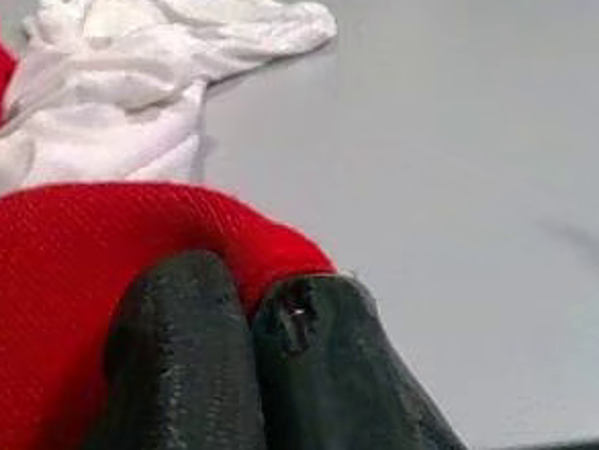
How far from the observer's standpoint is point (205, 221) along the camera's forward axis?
101 millimetres

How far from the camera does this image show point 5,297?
4.21 inches

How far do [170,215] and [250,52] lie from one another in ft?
1.590

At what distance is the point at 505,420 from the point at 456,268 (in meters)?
0.092

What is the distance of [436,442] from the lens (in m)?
0.067

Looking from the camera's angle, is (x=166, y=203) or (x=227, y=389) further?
(x=166, y=203)

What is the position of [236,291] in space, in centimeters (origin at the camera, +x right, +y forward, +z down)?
(-0.7, 8.4, 0.7)

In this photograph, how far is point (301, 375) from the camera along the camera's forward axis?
0.069 metres

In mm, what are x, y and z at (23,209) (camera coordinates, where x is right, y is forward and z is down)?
(-38, 109, -2)

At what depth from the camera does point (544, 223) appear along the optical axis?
0.405 meters

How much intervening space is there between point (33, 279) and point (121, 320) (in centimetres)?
3.3

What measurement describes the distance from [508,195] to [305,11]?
30.3cm

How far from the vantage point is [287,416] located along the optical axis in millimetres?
66

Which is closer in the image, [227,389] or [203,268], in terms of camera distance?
[227,389]

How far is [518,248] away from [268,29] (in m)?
0.312

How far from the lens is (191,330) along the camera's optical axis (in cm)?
7.2

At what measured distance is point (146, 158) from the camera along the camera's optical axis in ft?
1.271

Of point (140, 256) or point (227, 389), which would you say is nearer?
point (227, 389)

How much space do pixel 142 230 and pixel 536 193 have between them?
13.99 inches

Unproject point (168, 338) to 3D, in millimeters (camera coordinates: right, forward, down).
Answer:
(-11, 70, 10)

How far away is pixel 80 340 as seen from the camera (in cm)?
10.5
